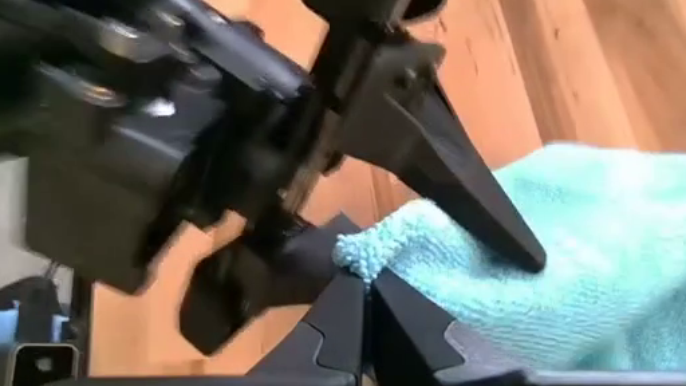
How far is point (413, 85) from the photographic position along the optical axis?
0.137 metres

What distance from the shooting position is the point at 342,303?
8.2 cm

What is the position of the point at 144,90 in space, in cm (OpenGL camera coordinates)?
(-5.3, 2.7, -11.4)

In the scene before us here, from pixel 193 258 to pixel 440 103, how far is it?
0.210 meters

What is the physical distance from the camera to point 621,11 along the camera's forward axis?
262mm

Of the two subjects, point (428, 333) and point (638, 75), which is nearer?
point (428, 333)

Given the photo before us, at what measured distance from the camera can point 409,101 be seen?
0.441ft

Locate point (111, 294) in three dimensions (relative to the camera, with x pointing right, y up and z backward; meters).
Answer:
(-0.167, -0.073, -0.302)

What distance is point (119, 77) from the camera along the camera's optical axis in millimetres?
107

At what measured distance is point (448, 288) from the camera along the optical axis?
0.463ft

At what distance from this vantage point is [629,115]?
0.242 metres

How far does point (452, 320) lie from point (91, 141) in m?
0.092

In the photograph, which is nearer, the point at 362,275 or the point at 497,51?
the point at 362,275

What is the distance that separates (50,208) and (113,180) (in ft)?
0.068

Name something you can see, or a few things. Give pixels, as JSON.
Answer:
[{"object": "teal towel", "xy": [359, 252]}]

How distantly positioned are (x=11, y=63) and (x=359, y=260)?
9.0 cm

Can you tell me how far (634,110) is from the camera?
0.242 meters
